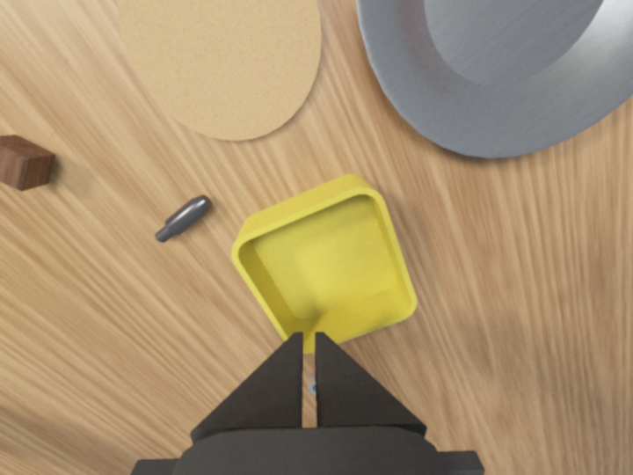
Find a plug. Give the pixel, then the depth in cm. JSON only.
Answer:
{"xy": [185, 217], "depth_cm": 17.1}

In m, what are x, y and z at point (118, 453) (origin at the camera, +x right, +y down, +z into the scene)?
(-0.206, 0.224, 0.286)

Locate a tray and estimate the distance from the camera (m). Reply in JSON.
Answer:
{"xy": [326, 263], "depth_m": 0.202}

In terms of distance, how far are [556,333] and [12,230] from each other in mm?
434

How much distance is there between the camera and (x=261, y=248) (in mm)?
194

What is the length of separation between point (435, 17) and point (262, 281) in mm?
179

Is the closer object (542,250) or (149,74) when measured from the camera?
(149,74)

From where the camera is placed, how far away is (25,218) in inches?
7.03

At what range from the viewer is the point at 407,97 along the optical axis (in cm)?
14.6

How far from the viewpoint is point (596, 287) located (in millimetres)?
231

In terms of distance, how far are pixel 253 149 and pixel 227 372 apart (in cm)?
19.6

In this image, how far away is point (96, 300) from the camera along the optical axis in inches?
8.16

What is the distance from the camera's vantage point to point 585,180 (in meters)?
0.190

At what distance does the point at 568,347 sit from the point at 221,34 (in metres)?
0.373

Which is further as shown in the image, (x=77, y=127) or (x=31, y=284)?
(x=31, y=284)

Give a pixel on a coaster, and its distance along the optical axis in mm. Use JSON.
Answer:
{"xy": [224, 60], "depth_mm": 146}

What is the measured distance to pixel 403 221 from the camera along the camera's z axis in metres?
0.195

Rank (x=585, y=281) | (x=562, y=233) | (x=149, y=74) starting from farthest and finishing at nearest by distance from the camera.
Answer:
(x=585, y=281) > (x=562, y=233) > (x=149, y=74)

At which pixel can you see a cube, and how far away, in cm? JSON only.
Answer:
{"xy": [24, 163], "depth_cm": 14.6}

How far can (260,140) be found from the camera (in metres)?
0.167

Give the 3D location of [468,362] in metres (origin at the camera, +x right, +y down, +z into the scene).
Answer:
(0.143, 0.118, 0.260)
